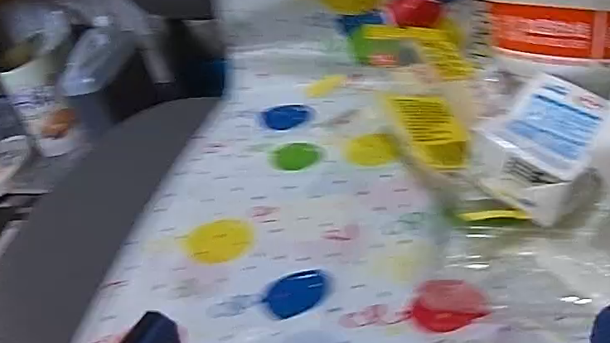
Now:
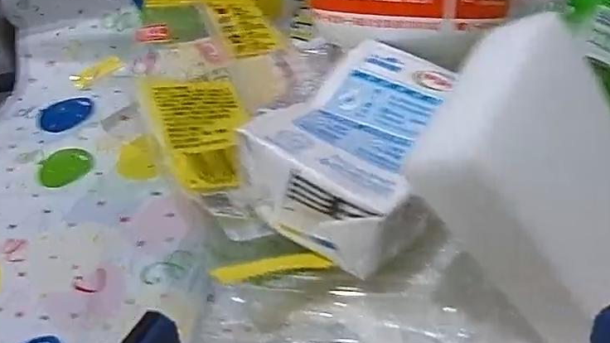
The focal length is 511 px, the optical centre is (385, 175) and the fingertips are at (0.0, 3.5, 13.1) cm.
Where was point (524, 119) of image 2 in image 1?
out of view
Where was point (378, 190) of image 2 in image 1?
[564, 168]
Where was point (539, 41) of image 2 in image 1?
out of view
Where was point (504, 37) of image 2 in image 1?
out of view
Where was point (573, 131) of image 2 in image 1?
out of view
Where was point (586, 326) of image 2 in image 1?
out of view
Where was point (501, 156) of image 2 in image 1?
out of view
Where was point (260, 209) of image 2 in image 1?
[484, 180]
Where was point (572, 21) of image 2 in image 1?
out of view
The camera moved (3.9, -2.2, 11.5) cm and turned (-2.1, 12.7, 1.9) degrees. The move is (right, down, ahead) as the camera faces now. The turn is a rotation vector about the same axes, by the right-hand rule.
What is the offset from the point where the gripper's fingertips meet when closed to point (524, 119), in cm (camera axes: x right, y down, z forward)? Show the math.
Match in image 1: out of view, so can't triangulate
Estimated depth ≈ 13.6 cm
Right of the camera = (x - centre x) × depth / focal length = (524 - 385) × 13.6 / 511 = 3.7 cm
Down from the camera = (y - centre y) × depth / focal length = (119 - 175) × 13.6 / 511 = -1.5 cm
Offset = (right, down, depth) - fingertips = (3.7, -1.5, 13.6) - (0.0, 3.5, 13.1) = (3.7, -5.0, 0.5) cm
Between the fingers? no
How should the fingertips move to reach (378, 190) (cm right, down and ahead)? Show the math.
Match in image 1: (564, 168)
Lens distortion: too large to triangulate
Estimated depth ≈ 17.7 cm
Right of the camera = (x - centre x) × depth / focal length = (378 - 385) × 17.7 / 511 = -0.2 cm
Down from the camera = (y - centre y) × depth / focal length = (190 - 175) × 17.7 / 511 = 0.5 cm
Offset = (right, down, depth) - fingertips = (-0.2, 0.5, 17.7) - (0.0, 3.5, 13.1) = (-0.2, -3.0, 4.6) cm
Between the fingers? no
